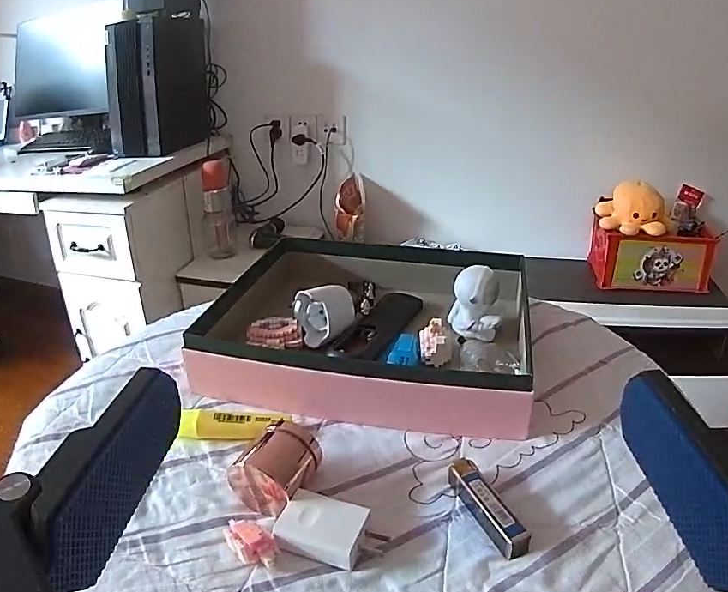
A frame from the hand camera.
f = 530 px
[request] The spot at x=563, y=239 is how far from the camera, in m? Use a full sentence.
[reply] The distance from the camera to the spot at x=563, y=239 is 1.468 meters.
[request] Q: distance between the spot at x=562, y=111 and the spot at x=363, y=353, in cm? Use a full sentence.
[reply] Measured point to point, the spot at x=562, y=111 and the spot at x=363, y=353 are 114.8 centimeters apart.
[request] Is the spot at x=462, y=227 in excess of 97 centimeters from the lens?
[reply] Yes.
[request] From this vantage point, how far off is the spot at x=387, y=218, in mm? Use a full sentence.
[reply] The spot at x=387, y=218 appears at a camera distance of 1567 millimeters.
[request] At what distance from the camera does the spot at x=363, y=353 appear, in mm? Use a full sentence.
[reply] In camera coordinates, the spot at x=363, y=353 has a depth of 473 millimeters.
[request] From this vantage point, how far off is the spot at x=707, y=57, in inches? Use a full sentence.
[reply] Seen from the camera, the spot at x=707, y=57 lies at a depth of 45.2 inches.
